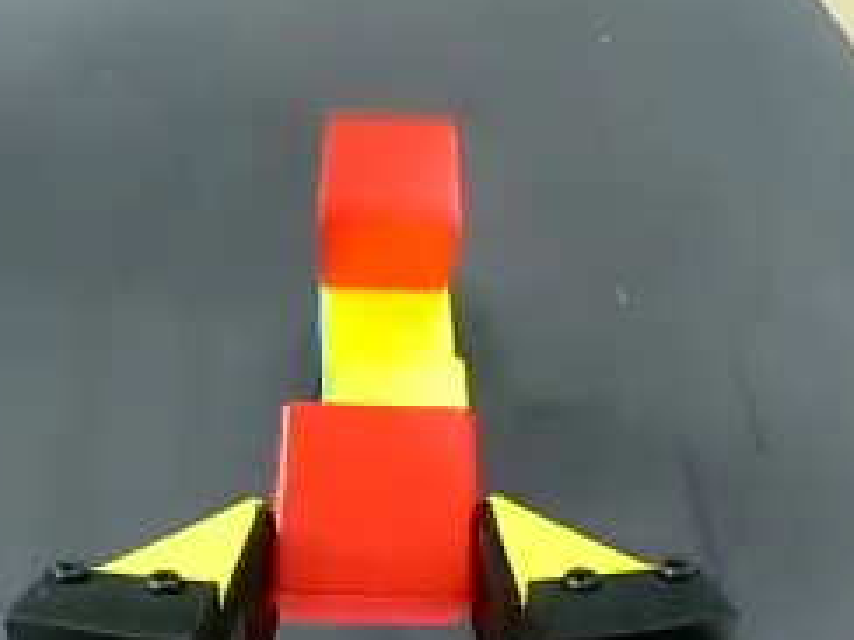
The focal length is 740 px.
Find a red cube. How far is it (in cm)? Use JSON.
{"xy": [390, 197], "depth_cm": 15.8}
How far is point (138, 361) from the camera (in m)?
0.258
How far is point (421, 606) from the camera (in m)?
0.097
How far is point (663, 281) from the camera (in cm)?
29.3
